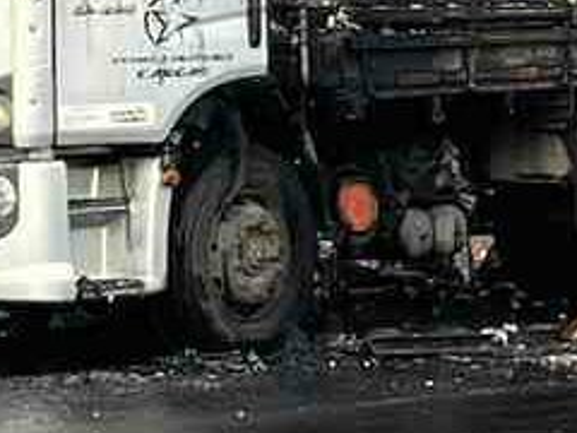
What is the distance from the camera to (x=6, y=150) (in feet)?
42.9

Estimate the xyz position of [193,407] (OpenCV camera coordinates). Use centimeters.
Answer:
(-42, 84, 1206)

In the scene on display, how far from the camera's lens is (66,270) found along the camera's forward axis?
13158 mm

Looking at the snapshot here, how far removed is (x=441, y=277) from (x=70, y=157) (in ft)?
11.2

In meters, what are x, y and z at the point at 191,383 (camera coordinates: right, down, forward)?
(-0.46, 0.79, 12.93)

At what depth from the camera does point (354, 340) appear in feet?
48.4

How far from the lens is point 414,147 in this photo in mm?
15474

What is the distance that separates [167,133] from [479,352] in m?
2.03

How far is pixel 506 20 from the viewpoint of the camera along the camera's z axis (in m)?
14.8

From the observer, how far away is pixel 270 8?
14.3 meters

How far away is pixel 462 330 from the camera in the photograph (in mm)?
15290

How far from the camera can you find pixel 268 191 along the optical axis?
564 inches

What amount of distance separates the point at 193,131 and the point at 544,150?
2536mm

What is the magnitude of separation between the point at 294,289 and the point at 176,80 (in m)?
1.44

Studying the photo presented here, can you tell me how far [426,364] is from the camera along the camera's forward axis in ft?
45.1

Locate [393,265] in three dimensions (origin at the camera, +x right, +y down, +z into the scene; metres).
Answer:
(0.60, 0.28, 15.70)
